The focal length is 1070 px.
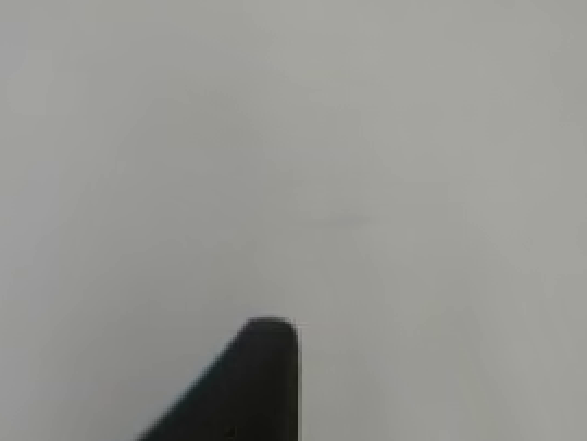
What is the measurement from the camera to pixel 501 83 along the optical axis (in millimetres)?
427

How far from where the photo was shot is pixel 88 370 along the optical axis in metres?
0.38

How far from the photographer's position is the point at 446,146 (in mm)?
414

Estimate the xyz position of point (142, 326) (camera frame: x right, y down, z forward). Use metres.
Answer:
(-0.051, 0.036, 0.388)

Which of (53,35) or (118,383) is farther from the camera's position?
(53,35)

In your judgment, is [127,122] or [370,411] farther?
[127,122]

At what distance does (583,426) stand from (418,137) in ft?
0.43

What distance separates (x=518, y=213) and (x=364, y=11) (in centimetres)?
12.5

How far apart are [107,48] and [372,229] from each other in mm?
150

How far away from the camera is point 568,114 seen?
1.359 ft

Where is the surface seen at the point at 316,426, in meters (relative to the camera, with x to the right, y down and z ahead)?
(0.008, 0.066, 0.357)

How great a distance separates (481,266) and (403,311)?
3.3 centimetres

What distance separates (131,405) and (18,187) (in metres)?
0.11

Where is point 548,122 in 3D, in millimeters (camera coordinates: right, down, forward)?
(100, -38, 412)

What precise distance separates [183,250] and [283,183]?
1.76 inches

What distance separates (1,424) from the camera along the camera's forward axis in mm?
375

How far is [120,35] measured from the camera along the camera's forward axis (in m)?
0.47

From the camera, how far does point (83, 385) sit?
14.89 inches

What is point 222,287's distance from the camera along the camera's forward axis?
391mm

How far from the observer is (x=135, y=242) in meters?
0.41
